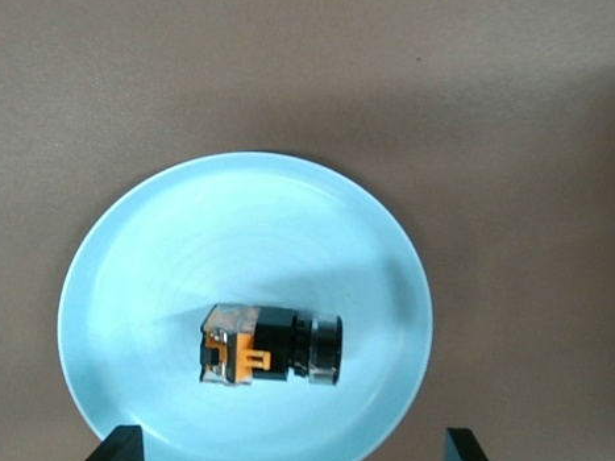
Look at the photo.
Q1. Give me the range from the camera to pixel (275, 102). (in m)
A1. 0.254 meters

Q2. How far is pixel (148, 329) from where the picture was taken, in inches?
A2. 10.4 inches

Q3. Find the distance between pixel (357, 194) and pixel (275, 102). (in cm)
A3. 6.0 centimeters

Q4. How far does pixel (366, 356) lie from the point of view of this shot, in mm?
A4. 280 millimeters

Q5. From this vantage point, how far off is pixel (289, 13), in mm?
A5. 247 millimeters

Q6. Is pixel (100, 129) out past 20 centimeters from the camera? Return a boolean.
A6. true

